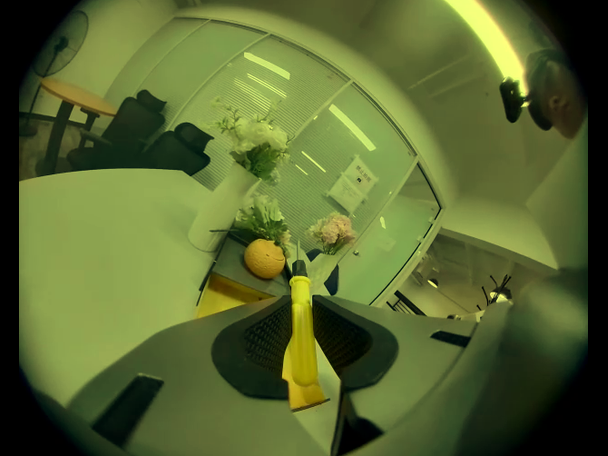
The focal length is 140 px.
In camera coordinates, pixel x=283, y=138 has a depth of 22.4cm.
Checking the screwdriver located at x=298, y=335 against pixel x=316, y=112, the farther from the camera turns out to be pixel x=316, y=112.
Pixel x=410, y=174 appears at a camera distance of 140.9cm.
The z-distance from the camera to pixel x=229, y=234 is 33.4cm.
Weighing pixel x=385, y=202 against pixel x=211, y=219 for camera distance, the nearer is pixel x=211, y=219.
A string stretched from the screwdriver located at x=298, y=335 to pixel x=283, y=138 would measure 28.4cm.
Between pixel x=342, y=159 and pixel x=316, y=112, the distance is 50.6cm.
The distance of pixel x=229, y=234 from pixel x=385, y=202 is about 150.5cm.
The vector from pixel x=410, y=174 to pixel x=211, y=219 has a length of 202.9cm.
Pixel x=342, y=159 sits 117.0cm from the camera.
